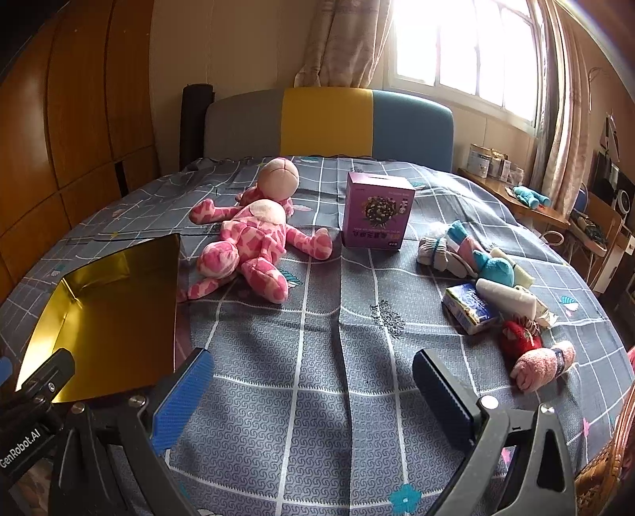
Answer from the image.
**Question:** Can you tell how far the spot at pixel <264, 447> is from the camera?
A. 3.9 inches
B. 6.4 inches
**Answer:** B

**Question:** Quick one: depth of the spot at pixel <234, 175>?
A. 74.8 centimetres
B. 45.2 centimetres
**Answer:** A

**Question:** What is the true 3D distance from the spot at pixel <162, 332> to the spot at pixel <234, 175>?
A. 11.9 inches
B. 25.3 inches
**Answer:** B

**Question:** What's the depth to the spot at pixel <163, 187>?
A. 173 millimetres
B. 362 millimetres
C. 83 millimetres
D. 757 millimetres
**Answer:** D

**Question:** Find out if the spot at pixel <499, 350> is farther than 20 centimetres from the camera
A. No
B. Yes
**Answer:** B

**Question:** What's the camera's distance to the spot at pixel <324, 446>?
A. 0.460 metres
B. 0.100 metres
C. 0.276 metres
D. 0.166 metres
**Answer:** D

